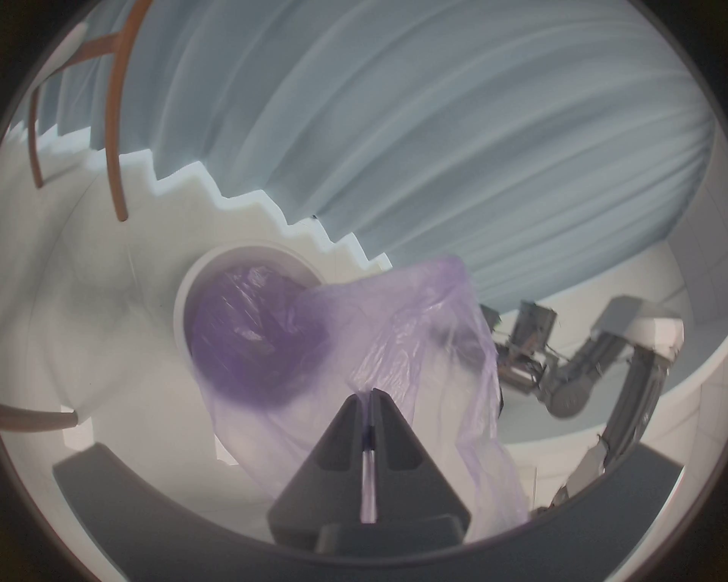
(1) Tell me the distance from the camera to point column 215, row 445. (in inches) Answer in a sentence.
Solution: The estimated depth of point column 215, row 445 from the camera is 10.0 inches.
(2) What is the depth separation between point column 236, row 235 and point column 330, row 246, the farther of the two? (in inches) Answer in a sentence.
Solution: From the camera, point column 330, row 246 is more distant than point column 236, row 235 by 10.3 inches.
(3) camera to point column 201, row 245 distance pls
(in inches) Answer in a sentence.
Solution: The distance from the camera to point column 201, row 245 comes out to 14.8 inches.
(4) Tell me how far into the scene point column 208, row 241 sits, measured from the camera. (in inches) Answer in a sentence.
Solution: The distance from the camera to point column 208, row 241 is 15.4 inches.
